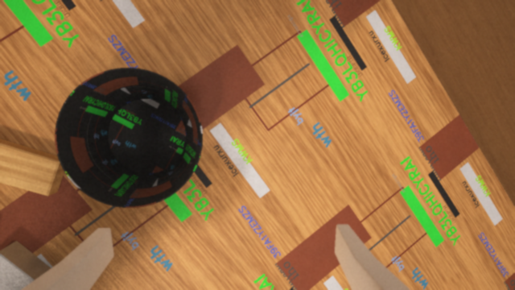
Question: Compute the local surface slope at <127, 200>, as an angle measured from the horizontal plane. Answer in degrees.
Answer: 79 deg.

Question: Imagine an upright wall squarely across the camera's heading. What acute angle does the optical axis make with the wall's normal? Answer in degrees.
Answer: 79 deg.

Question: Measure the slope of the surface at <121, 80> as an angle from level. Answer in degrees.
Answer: 78 deg.

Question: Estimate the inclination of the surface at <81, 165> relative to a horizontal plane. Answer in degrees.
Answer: 78 deg.

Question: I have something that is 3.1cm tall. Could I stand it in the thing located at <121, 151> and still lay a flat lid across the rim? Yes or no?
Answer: Yes.

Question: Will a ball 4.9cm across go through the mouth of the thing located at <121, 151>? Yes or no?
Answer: Yes.

